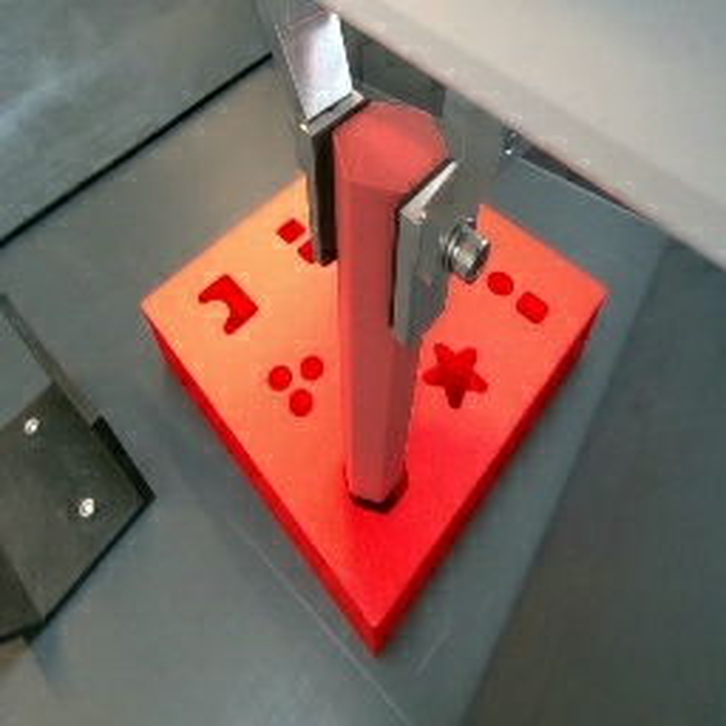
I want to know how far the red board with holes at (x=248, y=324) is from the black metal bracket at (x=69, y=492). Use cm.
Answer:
14.5 cm
